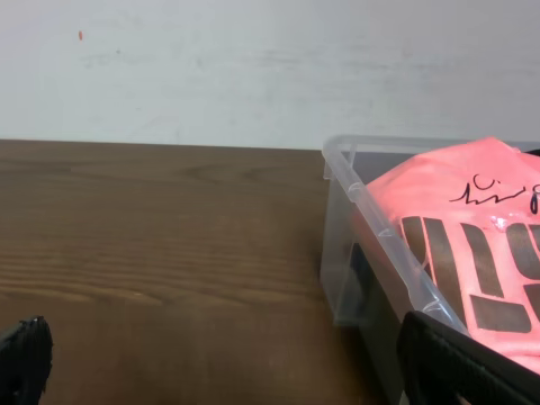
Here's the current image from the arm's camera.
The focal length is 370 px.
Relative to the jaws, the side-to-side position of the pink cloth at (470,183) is 14.2 centimeters right.
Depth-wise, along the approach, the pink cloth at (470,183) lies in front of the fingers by 11.6 centimeters.
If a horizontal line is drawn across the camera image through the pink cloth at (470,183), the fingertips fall below it.
